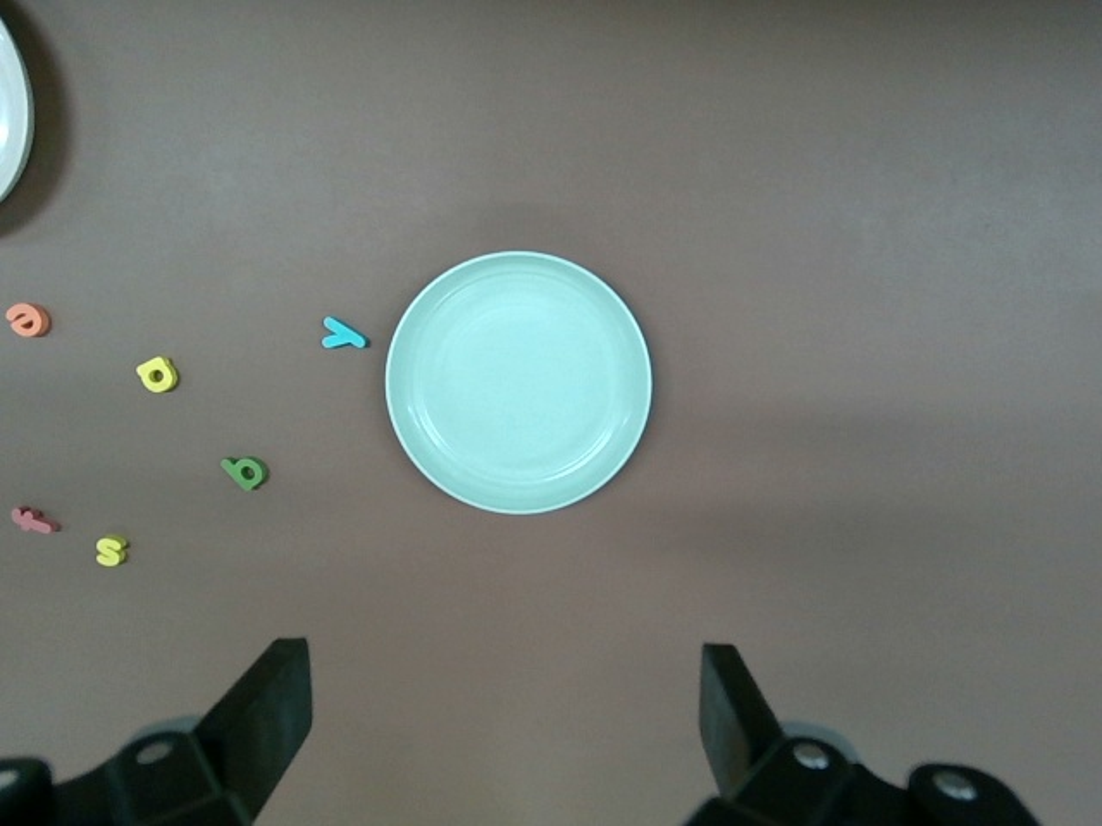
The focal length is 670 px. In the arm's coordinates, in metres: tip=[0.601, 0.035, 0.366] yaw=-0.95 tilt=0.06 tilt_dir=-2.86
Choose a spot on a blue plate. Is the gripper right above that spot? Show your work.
Blue plate: at (519, 365)
Going straight down, the gripper lands at: (546, 412)
Error right in the image ≈ -0.020 m
Error up in the image ≈ 0.037 m
Image right, in the arm's axes = (cos(yaw), sin(yaw)) = (cos(-0.95), sin(-0.95)) = (0.582, -0.813)
Image up, in the arm's axes = (-sin(yaw), cos(yaw)) = (0.813, 0.582)
Move = error right × image right + error up × image up = -0.020 × (0.582, -0.813) + 0.037 × (0.813, 0.582) = (0.018, 0.038) m
New position = tip + move = (0.601, 0.035) + (0.018, 0.038) = (0.619, 0.073) m
Distance to move = √(0.018² + 0.038²) = 0.042 m
Lined up (within 0.02 m)? 0.042 ≥ 0.02, so no
